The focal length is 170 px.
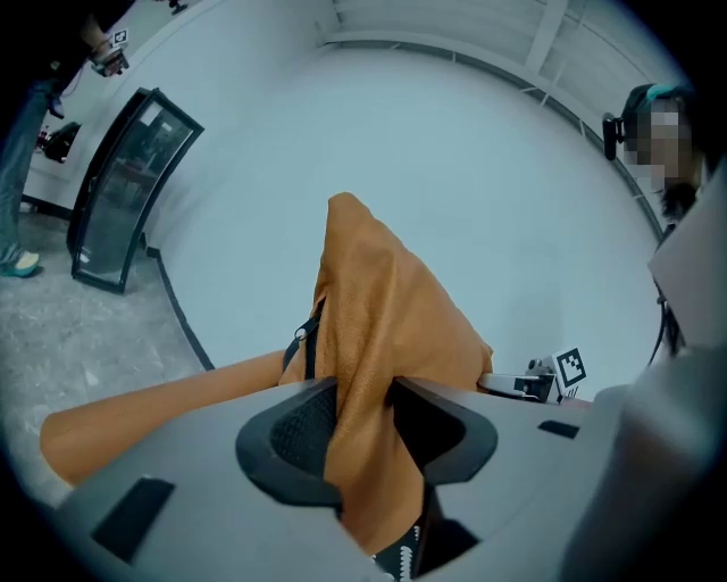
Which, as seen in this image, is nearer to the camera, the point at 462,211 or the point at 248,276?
the point at 462,211

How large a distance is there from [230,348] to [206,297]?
327 mm

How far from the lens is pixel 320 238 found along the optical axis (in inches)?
25.07

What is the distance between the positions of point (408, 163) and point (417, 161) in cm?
3.9

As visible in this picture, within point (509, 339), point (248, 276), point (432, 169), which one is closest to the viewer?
point (509, 339)

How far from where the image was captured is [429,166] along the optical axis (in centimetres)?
59.0

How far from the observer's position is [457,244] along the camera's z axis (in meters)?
0.557

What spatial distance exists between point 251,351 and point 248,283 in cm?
30.3

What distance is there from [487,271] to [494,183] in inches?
15.46

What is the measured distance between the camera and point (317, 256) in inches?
24.99

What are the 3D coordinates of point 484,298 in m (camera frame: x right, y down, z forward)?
(0.423, 0.018, 0.530)

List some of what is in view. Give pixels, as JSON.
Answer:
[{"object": "orange fabric", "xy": [382, 341]}]

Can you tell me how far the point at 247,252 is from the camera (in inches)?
27.59

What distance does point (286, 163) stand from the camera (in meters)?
0.707

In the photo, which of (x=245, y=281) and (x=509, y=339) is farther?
(x=245, y=281)

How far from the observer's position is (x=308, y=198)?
26.16 inches

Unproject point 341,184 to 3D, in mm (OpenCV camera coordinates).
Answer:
(-93, -453, 644)

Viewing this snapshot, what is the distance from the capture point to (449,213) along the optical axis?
0.568 m
